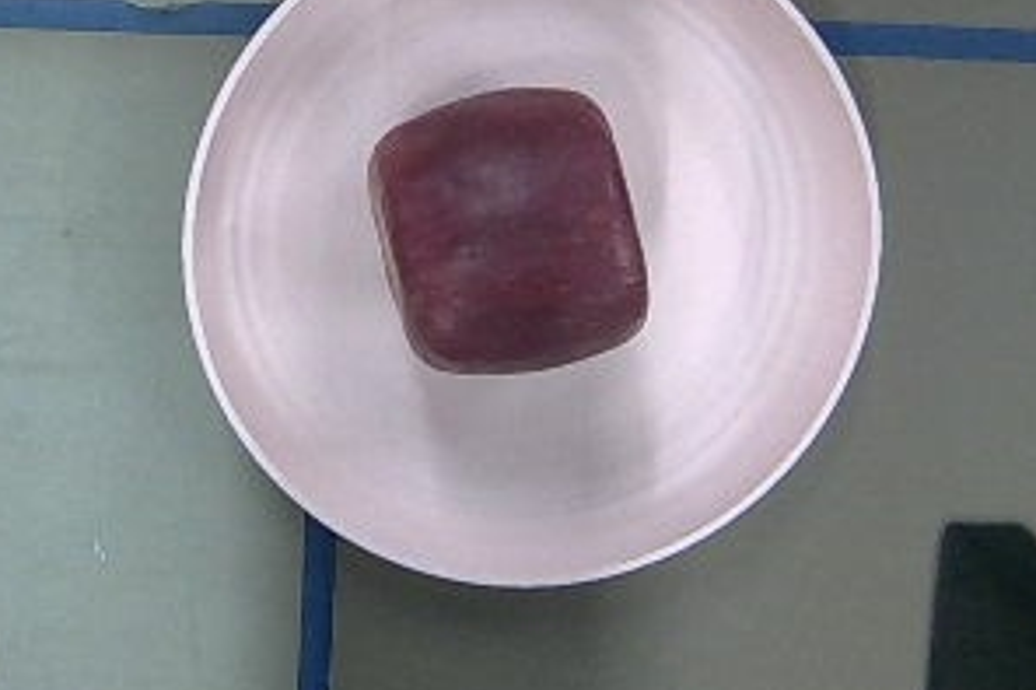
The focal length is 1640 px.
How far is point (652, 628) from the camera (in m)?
0.50
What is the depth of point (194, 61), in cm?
47.0
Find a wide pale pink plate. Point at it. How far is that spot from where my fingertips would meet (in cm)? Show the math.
Where the fingertips would meet: pixel (436, 573), depth ≈ 15.9 cm
Wide pale pink plate: pixel (582, 471), depth ≈ 48.3 cm
Ahead = object depth - fingertip depth = 48.3 - 15.9 = 32.4 cm
Right of the fingertips ≈ 6.6 cm
Down from the fingertips ≈ 4.8 cm
Distance = √(ahead² + right² + down²) = √(32.4² + 6.6² + 4.8²) = 33.4 cm
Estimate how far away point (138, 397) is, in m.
0.48
